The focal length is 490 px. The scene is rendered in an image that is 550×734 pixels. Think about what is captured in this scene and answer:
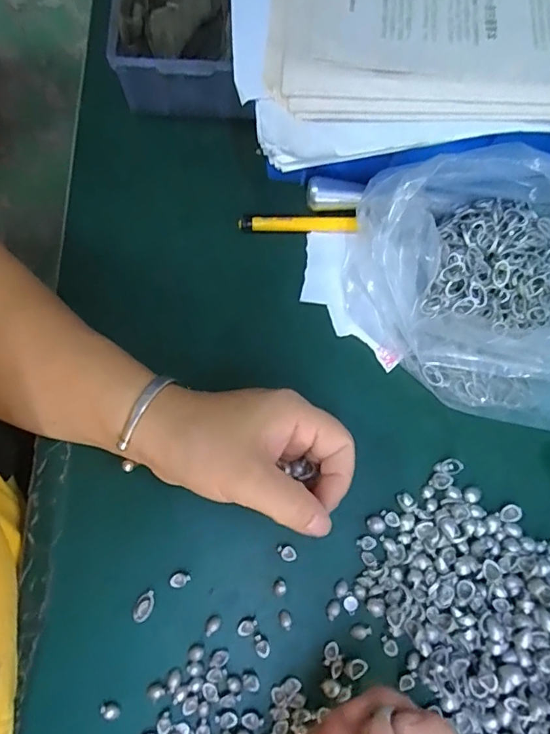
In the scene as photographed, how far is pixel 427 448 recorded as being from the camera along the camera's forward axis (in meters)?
0.315

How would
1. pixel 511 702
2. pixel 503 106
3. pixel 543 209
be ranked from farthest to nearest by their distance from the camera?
pixel 543 209 > pixel 511 702 > pixel 503 106

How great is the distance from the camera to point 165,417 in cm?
24.5

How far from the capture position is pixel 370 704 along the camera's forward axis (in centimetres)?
23.2

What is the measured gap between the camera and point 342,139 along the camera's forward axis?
24.5 centimetres

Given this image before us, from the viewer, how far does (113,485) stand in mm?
295

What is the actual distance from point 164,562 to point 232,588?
43 mm

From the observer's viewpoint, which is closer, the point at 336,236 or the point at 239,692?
the point at 239,692

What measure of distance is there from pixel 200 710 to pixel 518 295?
1.002 ft

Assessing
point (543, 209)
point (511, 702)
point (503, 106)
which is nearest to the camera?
point (503, 106)

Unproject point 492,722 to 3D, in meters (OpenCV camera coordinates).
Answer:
(0.124, 0.203, 0.280)

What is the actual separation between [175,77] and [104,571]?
30.3 cm

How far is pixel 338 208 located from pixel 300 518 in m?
0.206

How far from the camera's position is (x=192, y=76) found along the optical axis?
306 millimetres

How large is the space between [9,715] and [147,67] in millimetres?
352

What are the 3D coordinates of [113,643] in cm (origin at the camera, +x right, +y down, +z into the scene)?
(-9.2, 15.8, 28.2)

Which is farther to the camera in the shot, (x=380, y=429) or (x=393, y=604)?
(x=380, y=429)

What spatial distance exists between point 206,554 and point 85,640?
0.082 meters

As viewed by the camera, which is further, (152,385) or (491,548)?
(491,548)

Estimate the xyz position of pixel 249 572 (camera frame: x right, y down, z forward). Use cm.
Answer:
(-1.5, 12.2, 29.3)

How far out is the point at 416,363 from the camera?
0.322 m

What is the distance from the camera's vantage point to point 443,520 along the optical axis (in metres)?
0.300

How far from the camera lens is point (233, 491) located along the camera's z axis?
0.765ft
